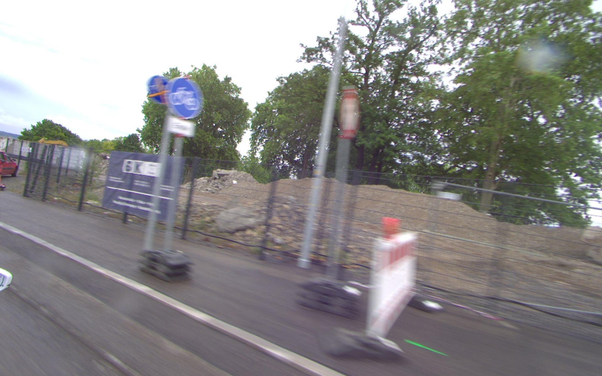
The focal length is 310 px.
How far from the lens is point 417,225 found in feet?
63.3

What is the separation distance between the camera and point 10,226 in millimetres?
6769

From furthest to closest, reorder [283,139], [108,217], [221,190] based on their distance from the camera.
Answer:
[283,139]
[221,190]
[108,217]

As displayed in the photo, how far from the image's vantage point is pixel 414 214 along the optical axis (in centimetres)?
2020

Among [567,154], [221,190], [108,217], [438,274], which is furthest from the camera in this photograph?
[221,190]

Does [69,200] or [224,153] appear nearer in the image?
[69,200]

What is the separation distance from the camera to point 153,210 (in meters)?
8.63

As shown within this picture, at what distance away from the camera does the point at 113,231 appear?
799 centimetres

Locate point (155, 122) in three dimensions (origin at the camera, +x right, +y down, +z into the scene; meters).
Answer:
(-27.00, -13.20, 56.92)

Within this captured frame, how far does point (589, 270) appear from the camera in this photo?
1274 cm

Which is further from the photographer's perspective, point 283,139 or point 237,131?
point 237,131

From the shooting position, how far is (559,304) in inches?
261

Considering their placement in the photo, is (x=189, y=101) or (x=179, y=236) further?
(x=179, y=236)

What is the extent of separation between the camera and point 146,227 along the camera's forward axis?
367 inches

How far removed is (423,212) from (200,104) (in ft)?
58.6

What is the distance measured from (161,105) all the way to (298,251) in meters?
4.83

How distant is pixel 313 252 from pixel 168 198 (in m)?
4.13

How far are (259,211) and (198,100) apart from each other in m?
5.40

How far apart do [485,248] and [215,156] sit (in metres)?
56.2

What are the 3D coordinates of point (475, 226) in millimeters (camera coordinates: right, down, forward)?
(10416, 1752, 18615)

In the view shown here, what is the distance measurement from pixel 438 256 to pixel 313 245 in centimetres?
415

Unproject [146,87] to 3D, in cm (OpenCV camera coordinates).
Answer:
(-235, -158, 465)

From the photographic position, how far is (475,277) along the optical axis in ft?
26.7
